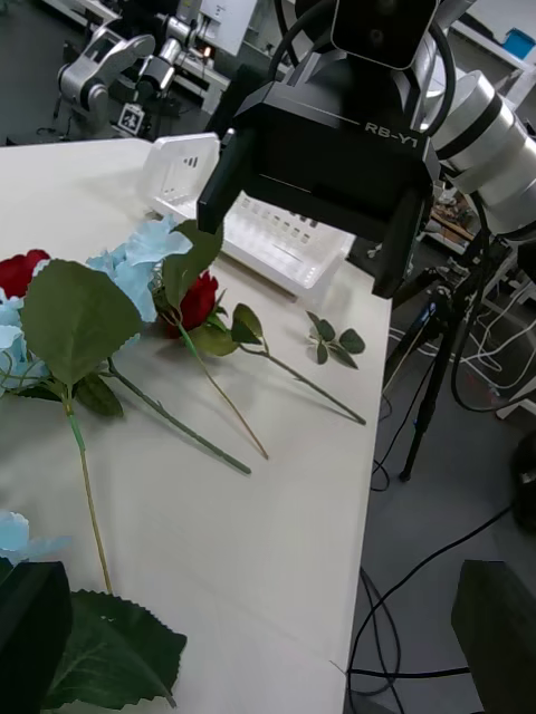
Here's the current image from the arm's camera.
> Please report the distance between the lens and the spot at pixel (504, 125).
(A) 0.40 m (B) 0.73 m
A
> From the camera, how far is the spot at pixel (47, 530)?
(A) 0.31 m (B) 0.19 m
A
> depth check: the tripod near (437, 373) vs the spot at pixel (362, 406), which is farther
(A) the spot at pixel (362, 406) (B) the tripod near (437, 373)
B
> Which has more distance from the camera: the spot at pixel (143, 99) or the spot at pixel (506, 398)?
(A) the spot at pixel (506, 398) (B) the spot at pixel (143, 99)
A
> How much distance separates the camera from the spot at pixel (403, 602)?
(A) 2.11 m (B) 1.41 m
B
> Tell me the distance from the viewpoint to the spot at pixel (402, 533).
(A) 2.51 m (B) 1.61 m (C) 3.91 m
B
